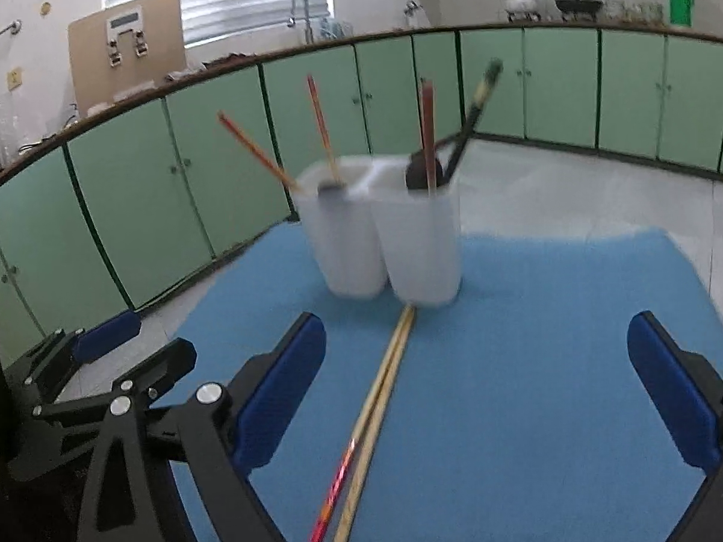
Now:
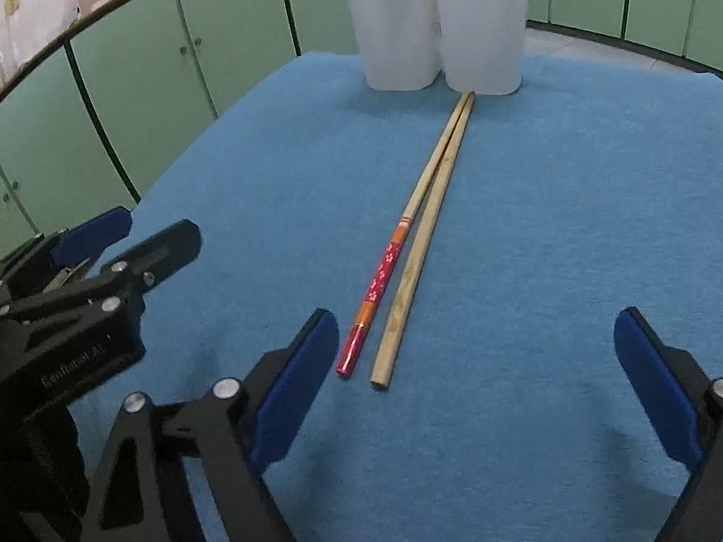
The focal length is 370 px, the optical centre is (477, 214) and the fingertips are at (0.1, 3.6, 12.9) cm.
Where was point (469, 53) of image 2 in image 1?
[409, 273]
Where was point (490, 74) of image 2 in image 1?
[429, 289]
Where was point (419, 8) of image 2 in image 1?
[362, 233]
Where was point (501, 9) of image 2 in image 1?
[431, 241]
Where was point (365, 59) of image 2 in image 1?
[322, 266]
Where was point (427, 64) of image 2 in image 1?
[376, 275]
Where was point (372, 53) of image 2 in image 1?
[328, 268]
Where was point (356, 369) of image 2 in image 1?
out of view
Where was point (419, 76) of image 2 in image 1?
[369, 285]
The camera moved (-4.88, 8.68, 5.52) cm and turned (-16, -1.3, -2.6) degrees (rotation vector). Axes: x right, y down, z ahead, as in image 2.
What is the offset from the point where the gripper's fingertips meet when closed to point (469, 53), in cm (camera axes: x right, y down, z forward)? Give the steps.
Match in image 1: (409, 273)
Lens distortion: too large to triangulate
Depth ≈ 27.4 cm
Right of the camera ≈ -0.6 cm
Down from the camera ≈ -12.8 cm
Offset = (right, down, depth) - fingertips = (-0.6, -12.8, 27.4) - (0.1, 3.6, 12.9) = (-0.7, -16.4, 14.5) cm
Would the fingertips close on that exact spot? no
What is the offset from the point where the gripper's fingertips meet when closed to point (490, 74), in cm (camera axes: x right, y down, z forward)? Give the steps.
Match in image 1: (429, 289)
Lens distortion: too large to triangulate
Depth ≈ 28.5 cm
Right of the camera ≈ 1.0 cm
Down from the camera ≈ -11.3 cm
Offset = (right, down, depth) - fingertips = (1.0, -11.3, 28.5) - (0.1, 3.6, 12.9) = (0.9, -14.9, 15.6) cm
Would the fingertips close on that exact spot? no
